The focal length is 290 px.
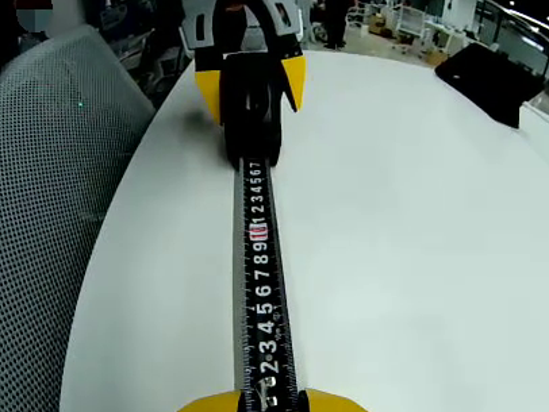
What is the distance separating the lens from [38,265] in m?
0.144

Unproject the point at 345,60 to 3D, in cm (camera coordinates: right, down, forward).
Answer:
(13.7, -29.2, 50.1)

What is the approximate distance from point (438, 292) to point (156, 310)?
0.172 meters

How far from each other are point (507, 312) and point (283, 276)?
163 mm

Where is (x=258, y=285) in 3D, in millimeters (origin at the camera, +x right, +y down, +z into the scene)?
(-8, 41, 145)

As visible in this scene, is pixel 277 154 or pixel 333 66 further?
pixel 333 66

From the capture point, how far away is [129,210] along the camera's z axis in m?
0.200

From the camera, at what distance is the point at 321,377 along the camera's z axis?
119 millimetres

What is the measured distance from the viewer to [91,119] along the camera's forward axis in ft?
0.770

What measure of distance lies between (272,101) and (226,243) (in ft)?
0.377

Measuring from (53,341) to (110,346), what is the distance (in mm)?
55

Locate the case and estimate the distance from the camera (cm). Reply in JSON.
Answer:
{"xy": [246, 111], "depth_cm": 21.2}

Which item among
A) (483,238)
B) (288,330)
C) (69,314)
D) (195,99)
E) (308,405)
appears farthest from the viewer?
(195,99)

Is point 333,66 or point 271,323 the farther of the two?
point 333,66

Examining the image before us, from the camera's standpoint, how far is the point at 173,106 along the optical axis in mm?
332

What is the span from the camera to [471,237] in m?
0.188

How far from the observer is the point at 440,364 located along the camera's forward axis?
4.75 inches

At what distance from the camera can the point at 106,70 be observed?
26.7 centimetres
